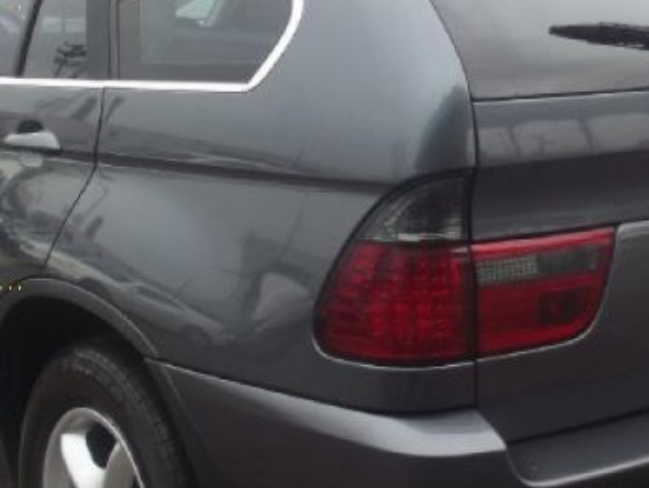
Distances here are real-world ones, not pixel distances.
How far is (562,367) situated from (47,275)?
1102 millimetres

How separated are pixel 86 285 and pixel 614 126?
3.50ft

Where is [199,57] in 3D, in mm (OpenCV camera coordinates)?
(-246, -368, 2399)

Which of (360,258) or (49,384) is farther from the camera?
(49,384)

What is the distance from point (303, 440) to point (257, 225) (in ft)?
1.24

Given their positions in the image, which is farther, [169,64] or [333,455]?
[169,64]

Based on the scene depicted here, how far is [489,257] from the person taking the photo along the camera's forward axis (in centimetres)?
200

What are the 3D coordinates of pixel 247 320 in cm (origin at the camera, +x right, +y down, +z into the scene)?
(-13, 13, 212)

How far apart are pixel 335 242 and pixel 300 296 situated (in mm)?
112

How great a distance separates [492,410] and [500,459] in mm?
92

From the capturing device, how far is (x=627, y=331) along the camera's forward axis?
2.13 metres

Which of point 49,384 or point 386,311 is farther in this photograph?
point 49,384

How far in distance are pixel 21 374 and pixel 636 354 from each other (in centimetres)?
147

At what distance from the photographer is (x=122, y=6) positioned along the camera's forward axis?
2.65 m

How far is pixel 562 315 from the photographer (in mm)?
2064

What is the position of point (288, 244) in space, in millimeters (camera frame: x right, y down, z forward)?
(-60, 0, 2082)

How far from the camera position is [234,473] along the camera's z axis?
220cm

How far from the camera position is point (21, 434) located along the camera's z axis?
2.85 metres

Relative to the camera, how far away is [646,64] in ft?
7.28

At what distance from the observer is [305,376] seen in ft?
6.76

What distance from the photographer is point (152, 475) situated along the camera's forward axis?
2.35 meters
